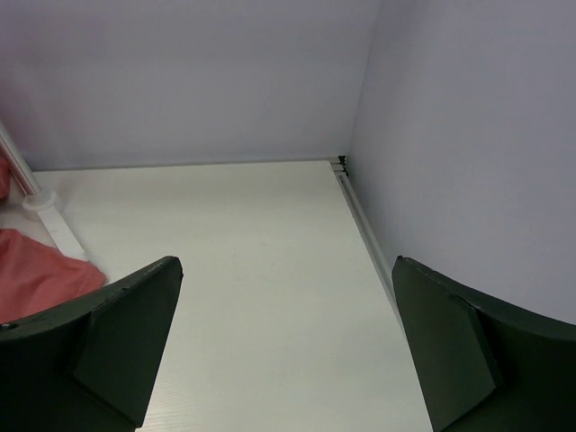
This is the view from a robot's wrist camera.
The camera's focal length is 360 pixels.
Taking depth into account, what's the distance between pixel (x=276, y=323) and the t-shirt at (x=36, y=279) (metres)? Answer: approx 0.349 m
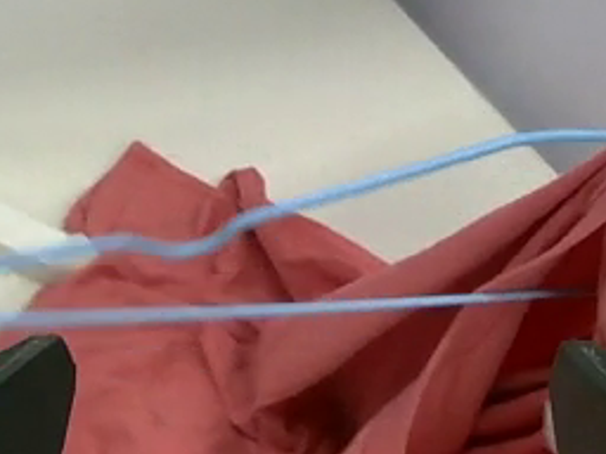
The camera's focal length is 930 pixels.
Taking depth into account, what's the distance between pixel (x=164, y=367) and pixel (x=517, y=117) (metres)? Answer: approx 0.518 m
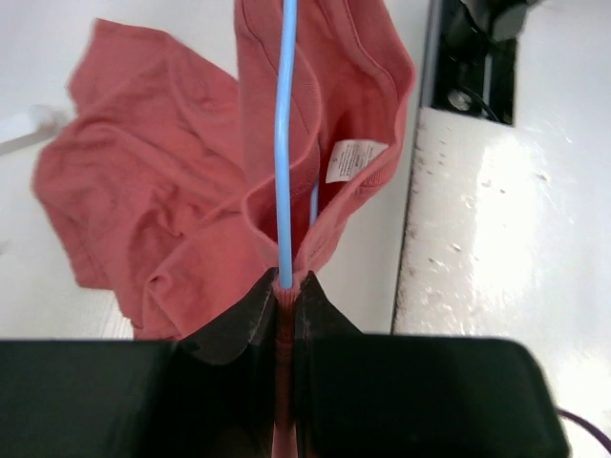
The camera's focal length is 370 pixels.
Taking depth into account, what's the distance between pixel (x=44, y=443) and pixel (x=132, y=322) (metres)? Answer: approx 0.399 m
